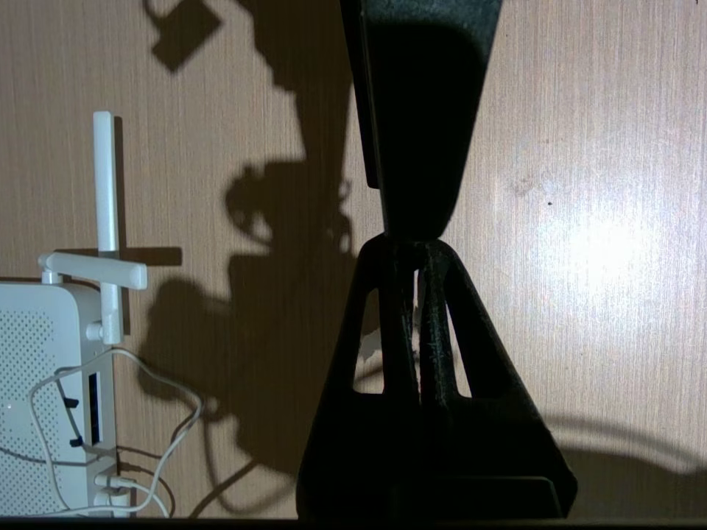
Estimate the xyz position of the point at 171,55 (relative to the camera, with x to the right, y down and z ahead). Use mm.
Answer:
(-132, -152, 351)

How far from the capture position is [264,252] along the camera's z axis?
1.128 ft

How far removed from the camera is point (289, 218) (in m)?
0.337

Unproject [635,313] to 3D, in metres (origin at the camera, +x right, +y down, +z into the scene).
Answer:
(0.183, 0.031, 0.306)

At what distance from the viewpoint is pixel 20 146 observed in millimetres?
394

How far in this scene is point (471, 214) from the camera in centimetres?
33.0

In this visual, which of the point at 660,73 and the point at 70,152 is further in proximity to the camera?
the point at 70,152

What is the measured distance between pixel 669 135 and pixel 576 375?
0.543 feet

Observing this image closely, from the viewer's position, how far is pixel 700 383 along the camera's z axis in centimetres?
29.5

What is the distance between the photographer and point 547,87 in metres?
0.315

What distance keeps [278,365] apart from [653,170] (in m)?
0.283

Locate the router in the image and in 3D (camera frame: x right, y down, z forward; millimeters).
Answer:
[15,397], at (-245, 96, 348)

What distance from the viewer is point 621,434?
0.314 meters

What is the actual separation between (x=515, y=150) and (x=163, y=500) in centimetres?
37.7

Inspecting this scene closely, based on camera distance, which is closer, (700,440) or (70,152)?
(700,440)

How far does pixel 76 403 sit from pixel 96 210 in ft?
0.483

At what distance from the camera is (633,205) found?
1.000 feet
